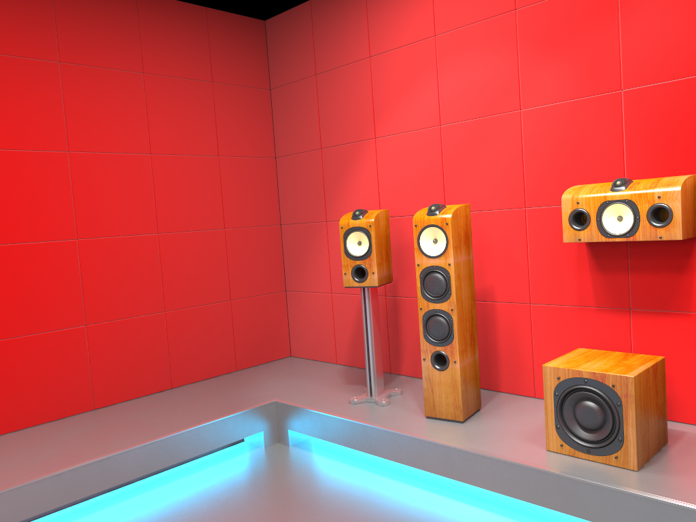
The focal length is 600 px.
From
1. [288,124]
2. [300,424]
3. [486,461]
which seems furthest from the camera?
[288,124]

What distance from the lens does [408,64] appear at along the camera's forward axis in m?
3.54

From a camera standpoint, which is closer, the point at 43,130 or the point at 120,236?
the point at 43,130

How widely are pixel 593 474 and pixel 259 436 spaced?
1.87m

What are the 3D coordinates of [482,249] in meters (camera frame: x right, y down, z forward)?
(0.74, -0.06, 3.31)

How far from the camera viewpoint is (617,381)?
2.25m

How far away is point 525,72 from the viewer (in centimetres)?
304

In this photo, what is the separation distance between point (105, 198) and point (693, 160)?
10.1 feet

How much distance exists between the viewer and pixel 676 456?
7.68 ft

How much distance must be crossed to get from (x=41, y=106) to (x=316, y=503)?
256cm

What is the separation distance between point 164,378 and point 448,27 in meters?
2.72

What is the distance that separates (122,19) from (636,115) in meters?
2.94

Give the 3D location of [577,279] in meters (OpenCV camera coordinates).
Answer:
(1.12, 0.09, 2.95)

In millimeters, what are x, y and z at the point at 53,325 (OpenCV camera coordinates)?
(-1644, 362, 3364)

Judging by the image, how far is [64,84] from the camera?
3408 mm

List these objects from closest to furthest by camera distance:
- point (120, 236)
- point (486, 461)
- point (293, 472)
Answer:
point (486, 461)
point (293, 472)
point (120, 236)

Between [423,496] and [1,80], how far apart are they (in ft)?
9.81

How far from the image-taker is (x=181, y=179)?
393cm

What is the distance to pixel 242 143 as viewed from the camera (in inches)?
168

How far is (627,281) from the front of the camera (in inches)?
110

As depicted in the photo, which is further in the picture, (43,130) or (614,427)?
(43,130)

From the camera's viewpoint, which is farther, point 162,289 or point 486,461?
point 162,289

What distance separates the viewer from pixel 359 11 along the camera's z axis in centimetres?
377
